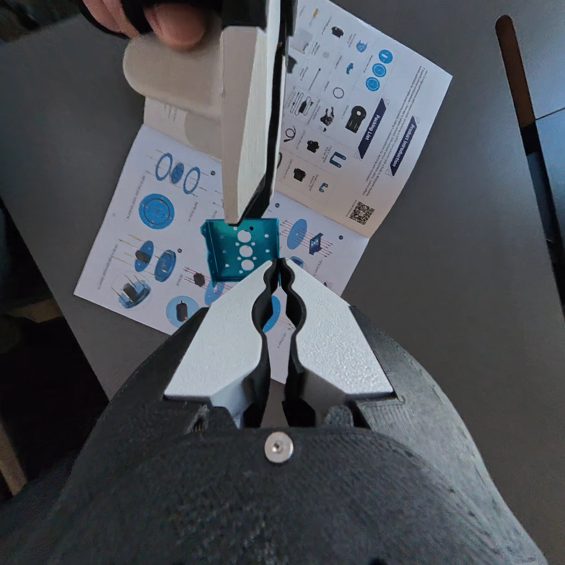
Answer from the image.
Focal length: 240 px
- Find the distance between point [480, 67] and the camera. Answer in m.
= 0.269
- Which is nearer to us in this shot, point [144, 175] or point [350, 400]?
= point [350, 400]
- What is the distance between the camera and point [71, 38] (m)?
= 0.247
